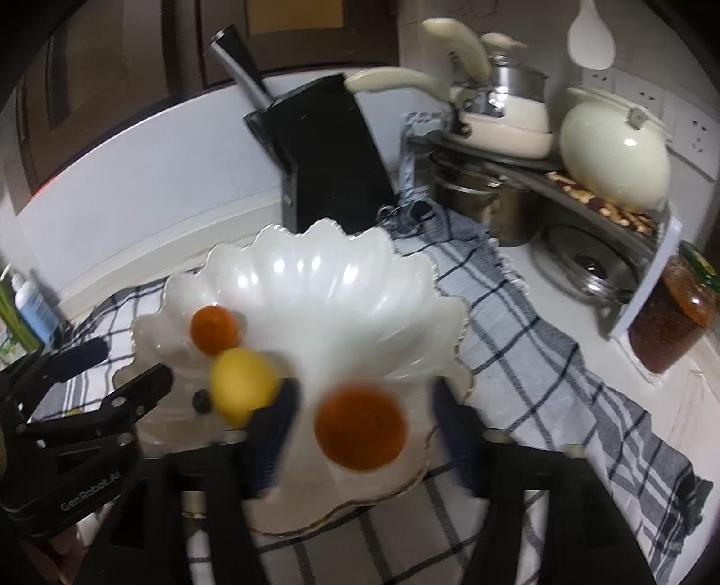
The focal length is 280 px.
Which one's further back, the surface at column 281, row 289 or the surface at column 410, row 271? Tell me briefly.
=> The surface at column 281, row 289, by depth.
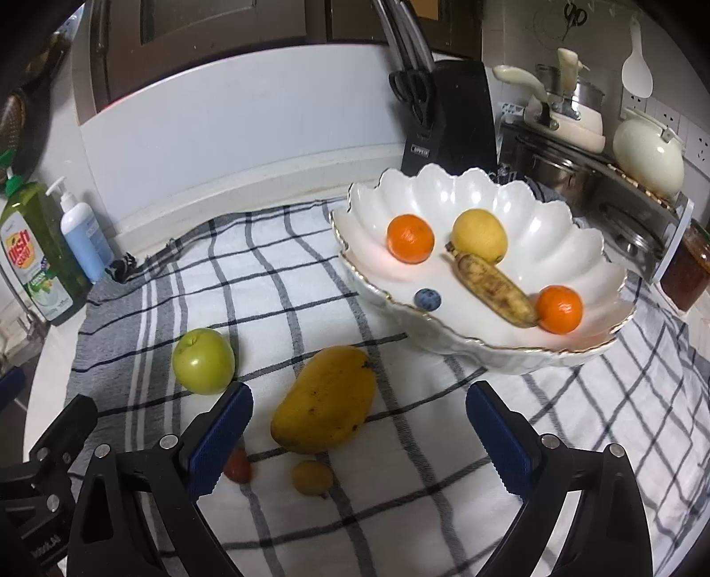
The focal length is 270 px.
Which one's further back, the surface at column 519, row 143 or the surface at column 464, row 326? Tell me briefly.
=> The surface at column 519, row 143, by depth.
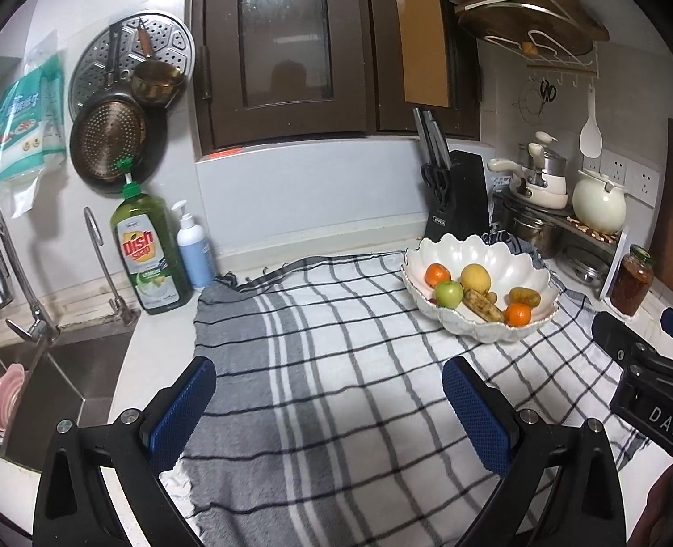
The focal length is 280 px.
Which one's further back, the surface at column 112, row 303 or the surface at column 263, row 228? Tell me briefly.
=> The surface at column 263, row 228, by depth.
